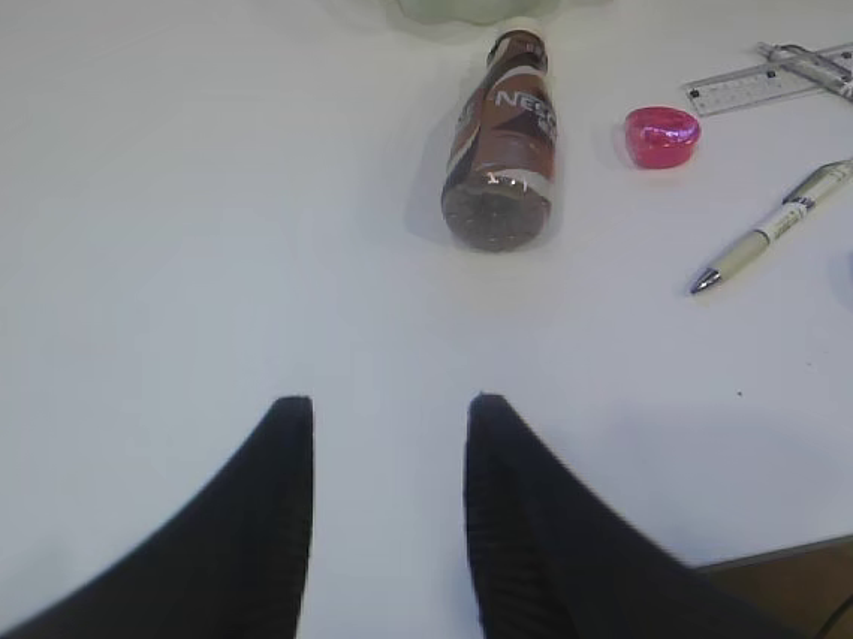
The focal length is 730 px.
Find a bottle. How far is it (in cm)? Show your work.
Pixel: (502, 147)
Edges: (455, 130), (555, 151)
Span in the image = sqrt((555 - 455)^2 + (151 - 130)^2) = 102 px
Physical span: about 5.5 cm
Distance from the camera = focal length * physical span / span in the image = 730 * 5.5 / 102 = 39.4 cm
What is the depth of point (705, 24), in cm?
52.3
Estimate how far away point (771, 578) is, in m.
0.308
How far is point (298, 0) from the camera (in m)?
0.560
